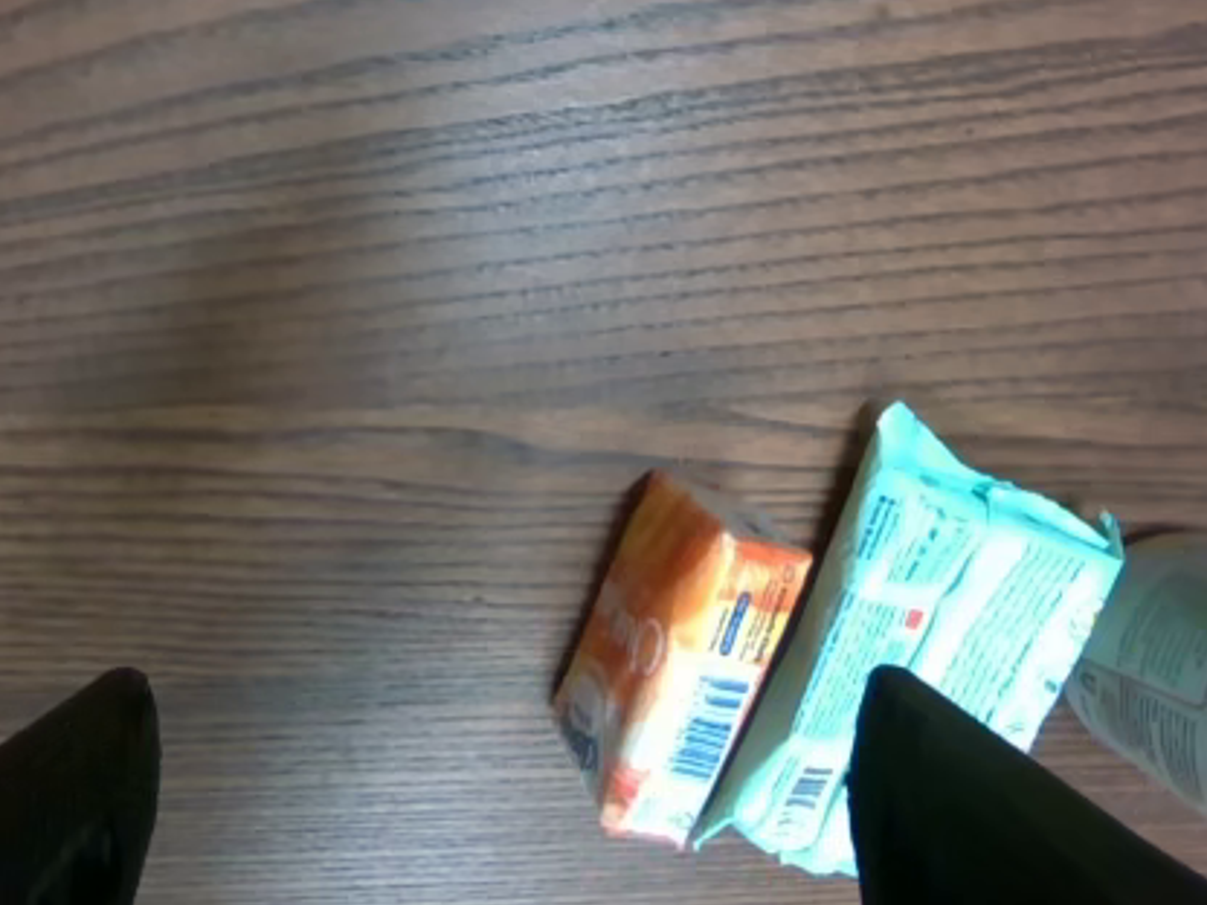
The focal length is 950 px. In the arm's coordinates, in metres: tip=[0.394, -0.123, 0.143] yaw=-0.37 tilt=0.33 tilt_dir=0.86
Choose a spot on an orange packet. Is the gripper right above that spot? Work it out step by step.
Orange packet: pixel (703, 584)
Spot straight below the gripper: (419, 437)
Offset right in the image ≈ 0.059 m
Offset up in the image ≈ -0.022 m
Image right, in the arm's axes = (cos(yaw), sin(yaw)) = (cos(-0.37), sin(-0.37)) = (0.932, -0.362)
Image up, in the arm's axes = (-sin(yaw), cos(yaw)) = (0.362, 0.932)
Move = offset right · image right + offset up · image up = 0.059 · (0.932, -0.362) + (-0.022) · (0.362, 0.932) = (0.047, -0.042) m
Target = tip + move = (0.394, -0.123) + (0.047, -0.042) = (0.441, -0.165) m
Distance to move = √(0.047² + (-0.042)²) = 0.063 m
Lined up (within 0.02 m)? 0.063 ≥ 0.02, so no
